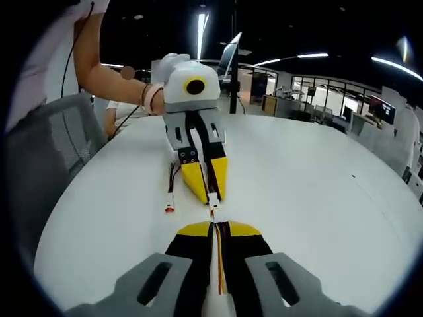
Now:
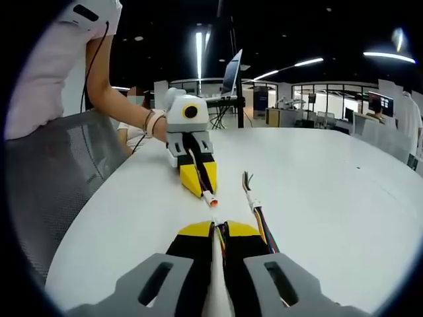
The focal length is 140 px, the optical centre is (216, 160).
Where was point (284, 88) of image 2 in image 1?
[284, 77]
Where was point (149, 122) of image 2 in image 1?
moved
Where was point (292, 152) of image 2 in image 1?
[283, 148]
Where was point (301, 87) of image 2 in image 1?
[301, 79]
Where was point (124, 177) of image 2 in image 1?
[99, 167]
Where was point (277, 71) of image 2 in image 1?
[278, 60]
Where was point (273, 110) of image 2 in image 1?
[271, 98]
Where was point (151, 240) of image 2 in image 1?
[113, 244]
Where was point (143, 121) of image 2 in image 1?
moved
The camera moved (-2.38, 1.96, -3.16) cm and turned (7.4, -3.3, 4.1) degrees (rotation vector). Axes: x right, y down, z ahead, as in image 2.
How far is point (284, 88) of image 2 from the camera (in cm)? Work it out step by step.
Same point in image 1: (284, 77)
Lens distortion: too large to triangulate
Estimated depth: about 531.8 cm
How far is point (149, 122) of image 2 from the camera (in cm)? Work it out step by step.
Same point in image 1: it moved, so can't triangulate
Estimated depth: about 27.9 cm
